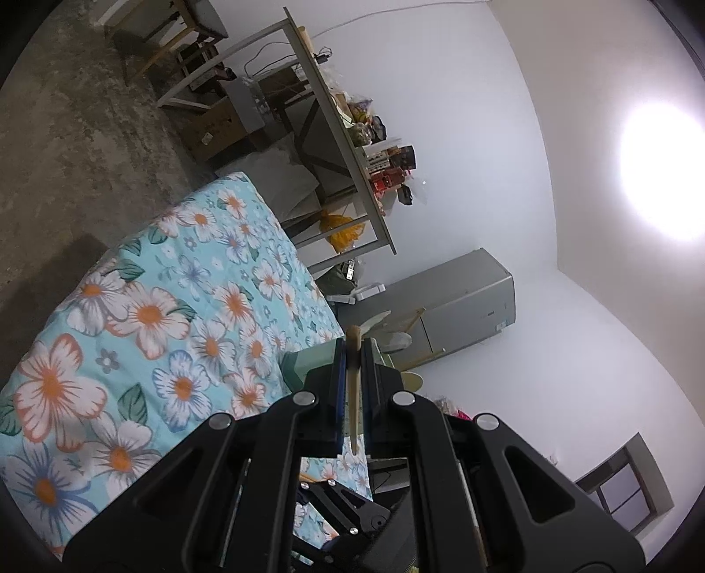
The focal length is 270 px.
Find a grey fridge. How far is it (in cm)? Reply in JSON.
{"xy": [462, 309], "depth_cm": 215.2}
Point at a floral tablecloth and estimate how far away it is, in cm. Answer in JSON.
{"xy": [176, 309], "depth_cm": 19.2}
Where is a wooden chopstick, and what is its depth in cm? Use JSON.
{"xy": [353, 379], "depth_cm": 11.6}
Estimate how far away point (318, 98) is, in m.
0.89
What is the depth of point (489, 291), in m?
2.08
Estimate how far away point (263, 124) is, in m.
1.04
